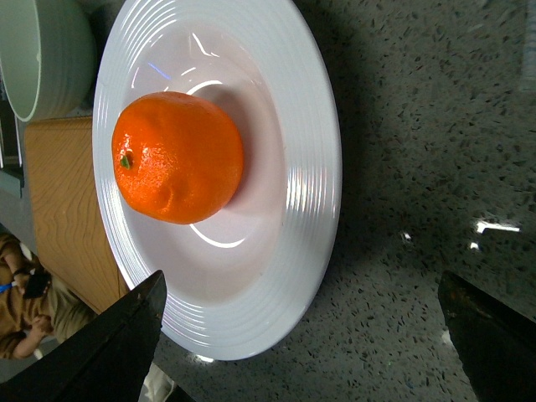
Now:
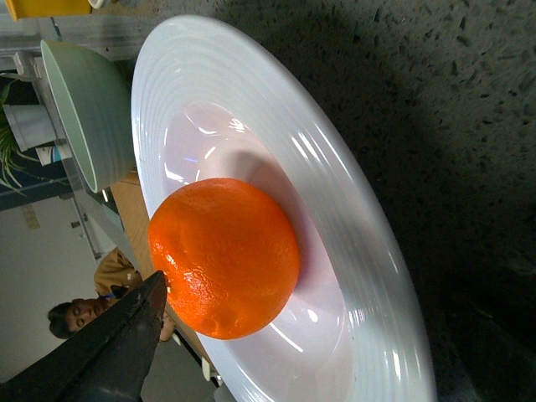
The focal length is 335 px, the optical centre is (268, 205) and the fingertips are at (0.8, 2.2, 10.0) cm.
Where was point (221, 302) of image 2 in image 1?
[183, 170]
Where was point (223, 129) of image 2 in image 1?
[214, 53]
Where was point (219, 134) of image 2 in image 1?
[206, 57]
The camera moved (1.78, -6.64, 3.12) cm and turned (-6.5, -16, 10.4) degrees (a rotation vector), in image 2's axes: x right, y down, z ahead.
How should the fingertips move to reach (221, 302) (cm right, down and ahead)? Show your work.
Same point in image 1: (183, 170)
Lens distortion: small
With the camera's turn undone = (183, 170) rotated by (6.5, 16, -10.4) degrees = (269, 140)
Disparity in y = 140 − 302 = -162 px
Pixels from centre = 140 − 205 = -65 px
Depth = (focal length × move down − pixels from centre × move ahead) ÷ disparity = (335 × (-6.64) − (-65) × 3.12) ÷ (-162) = (-2224.4 − (-202.8)) ÷ (-162) = -2021.6 ÷ (-162) = 12.5 cm
Right of the camera = (x − centre x) × depth ÷ focal length = (221 − 268) × 12.5 ÷ 335 = -1.8 cm
Down from the camera = (y − centre y) × depth ÷ focal length = (302 − 205) × 12.5 ÷ 335 = 3.6 cm
From the fingertips = (right, down, depth) − fingertips = (-1.8, 3.6, 12.5) − (0.8, 2.2, 10.0) = (-2.6, 1.4, 2.5) cm
If I closed now, would that point be between the fingertips? no
